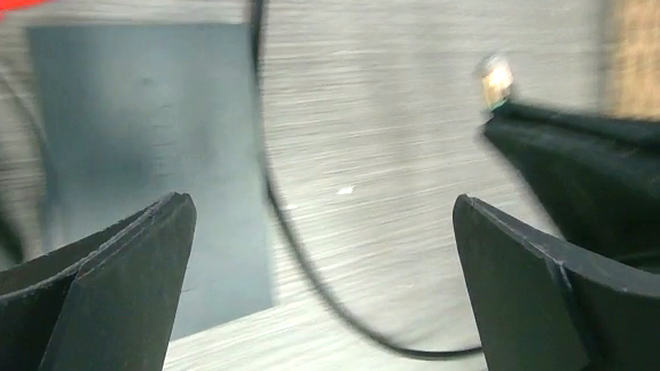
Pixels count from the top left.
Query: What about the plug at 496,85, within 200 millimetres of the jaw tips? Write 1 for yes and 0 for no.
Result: 1
